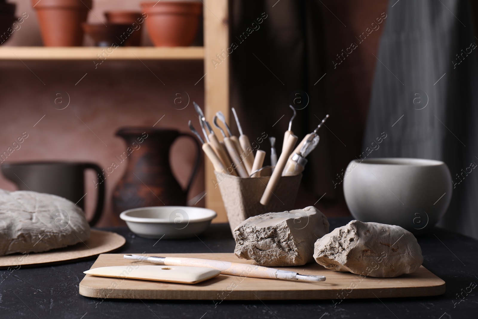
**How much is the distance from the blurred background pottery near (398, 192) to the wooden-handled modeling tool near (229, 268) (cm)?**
Roughly 26.3 centimeters

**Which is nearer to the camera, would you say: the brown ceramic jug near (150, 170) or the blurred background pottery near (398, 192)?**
The blurred background pottery

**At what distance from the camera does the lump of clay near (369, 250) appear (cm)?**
Roughly 67.2 centimeters

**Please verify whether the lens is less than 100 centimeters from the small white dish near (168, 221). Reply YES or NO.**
YES

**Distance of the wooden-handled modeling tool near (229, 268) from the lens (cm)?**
Roughly 68.9 centimeters

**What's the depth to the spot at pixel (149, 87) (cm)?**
Roughly 132.5 centimeters

